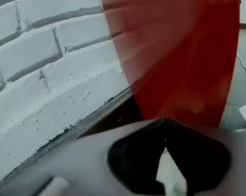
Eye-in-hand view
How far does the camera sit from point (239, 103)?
About 20.8 cm
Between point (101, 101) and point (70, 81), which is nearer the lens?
Point (70, 81)
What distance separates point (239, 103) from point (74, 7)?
About 53.6 cm
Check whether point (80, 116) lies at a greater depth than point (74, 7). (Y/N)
Y
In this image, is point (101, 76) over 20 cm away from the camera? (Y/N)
Y
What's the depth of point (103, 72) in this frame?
About 23.5 cm
